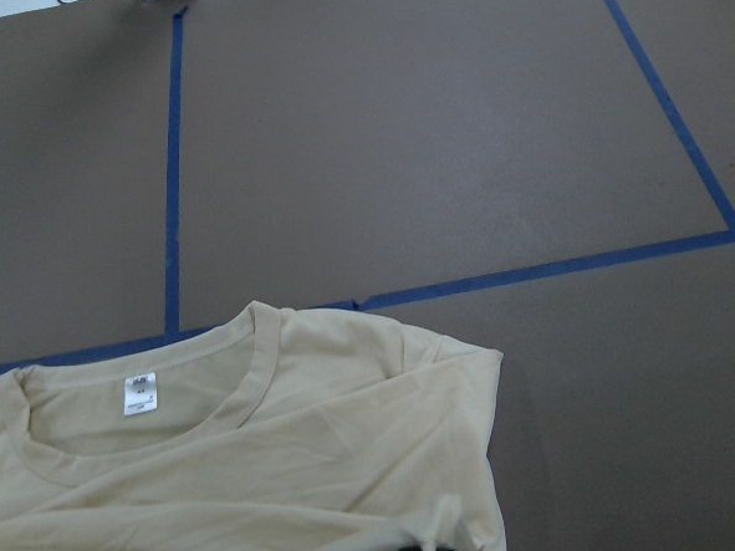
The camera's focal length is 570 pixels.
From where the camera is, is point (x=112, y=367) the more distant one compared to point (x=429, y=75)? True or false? False.
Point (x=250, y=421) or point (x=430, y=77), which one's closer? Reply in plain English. Looks like point (x=250, y=421).
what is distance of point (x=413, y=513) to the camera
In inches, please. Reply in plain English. Somewhere near 12.8 inches.
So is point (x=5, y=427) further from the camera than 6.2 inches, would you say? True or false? True.
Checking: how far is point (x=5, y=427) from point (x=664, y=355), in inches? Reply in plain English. They're about 16.4 inches apart.
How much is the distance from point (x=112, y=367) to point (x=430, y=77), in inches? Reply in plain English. 13.3 inches or so.
